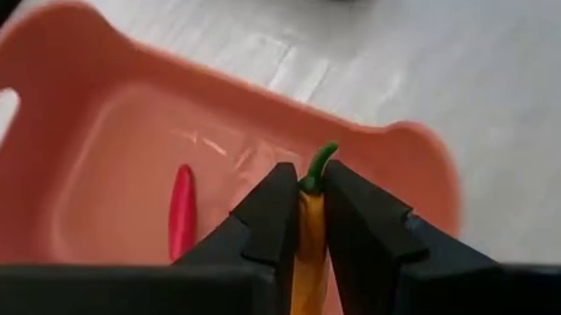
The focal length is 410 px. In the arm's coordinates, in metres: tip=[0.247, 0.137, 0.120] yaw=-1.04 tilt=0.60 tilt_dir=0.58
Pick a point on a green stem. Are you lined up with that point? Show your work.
Green stem: at (312, 184)
Going straight down, the gripper lands at: (300, 206)
Offset right in the image ≈ 0.000 m
Offset up in the image ≈ 0.000 m
Image right, in the arm's axes = (cos(yaw), sin(yaw)) = (cos(-1.04), sin(-1.04)) = (0.506, -0.862)
Image up, in the arm's axes = (-sin(yaw), cos(yaw)) = (0.862, 0.506)
Move = offset right * image right + offset up * image up = 0.000 * (0.506, -0.862) + 0.000 * (0.862, 0.506) = (0.000, 0.000) m
Target = tip + move = (0.247, 0.137) + (0.000, 0.000) = (0.247, 0.137) m
Distance to move = sqrt(0.000^2 + 0.000^2) = 0.000 m
Lined up (within 0.02 m)? 0.000 < 0.02, so yes
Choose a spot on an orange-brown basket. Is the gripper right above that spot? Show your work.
Orange-brown basket: at (43, 188)
Going straight down, the gripper lands at: (300, 206)
Offset right in the image ≈ -0.143 m
Offset up in the image ≈ 0.010 m
Image right, in the arm's axes = (cos(yaw), sin(yaw)) = (cos(-1.04), sin(-1.04)) = (0.506, -0.862)
Image up, in the arm's axes = (-sin(yaw), cos(yaw)) = (0.862, 0.506)
Move = offset right * image right + offset up * image up = -0.143 * (0.506, -0.862) + 0.010 * (0.862, 0.506) = (-0.064, 0.128) m
Target = tip + move = (0.247, 0.137) + (-0.064, 0.128) = (0.183, 0.265) m
Distance to move = sqrt((-0.064)^2 + 0.128^2) = 0.143 m
Lined up (within 0.02 m)? 0.143 >= 0.02, so no
